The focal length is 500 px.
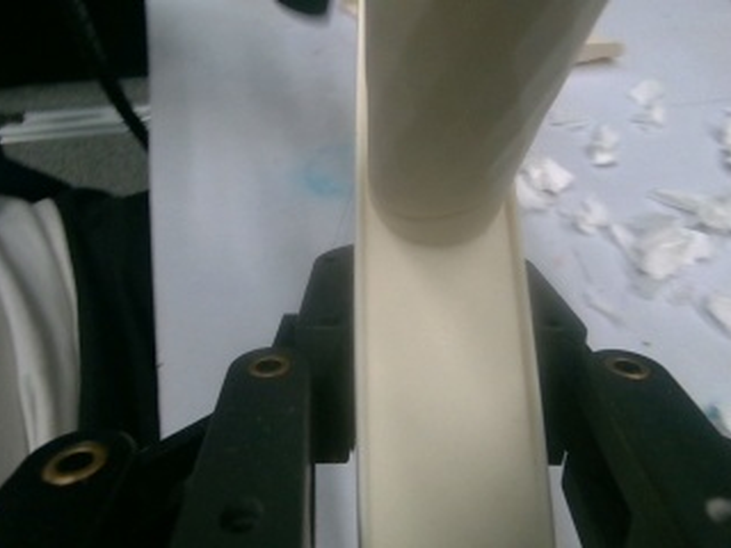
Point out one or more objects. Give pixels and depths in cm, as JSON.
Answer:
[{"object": "handle", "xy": [467, 103], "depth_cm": 6.5}]

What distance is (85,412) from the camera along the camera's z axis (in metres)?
0.23

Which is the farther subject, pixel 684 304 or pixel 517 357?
pixel 684 304

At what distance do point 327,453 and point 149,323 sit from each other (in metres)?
0.21

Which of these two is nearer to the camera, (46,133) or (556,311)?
(556,311)

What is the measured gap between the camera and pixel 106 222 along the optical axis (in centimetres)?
29.7

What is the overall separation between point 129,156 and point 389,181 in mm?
1306

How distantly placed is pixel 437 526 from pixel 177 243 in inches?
8.22

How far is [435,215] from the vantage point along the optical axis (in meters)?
0.09

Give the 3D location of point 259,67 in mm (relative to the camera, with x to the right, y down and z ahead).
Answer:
(-69, -136, 327)

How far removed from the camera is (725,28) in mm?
404

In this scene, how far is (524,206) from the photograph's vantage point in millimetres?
272

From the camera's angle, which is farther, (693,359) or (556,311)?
(693,359)

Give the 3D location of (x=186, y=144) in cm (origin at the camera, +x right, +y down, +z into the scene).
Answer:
(-10.1, -7.3, 28.2)

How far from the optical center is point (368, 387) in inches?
2.98

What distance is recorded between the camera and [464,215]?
0.283 feet

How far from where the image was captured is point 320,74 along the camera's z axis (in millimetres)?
328

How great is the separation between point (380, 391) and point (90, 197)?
1.018ft
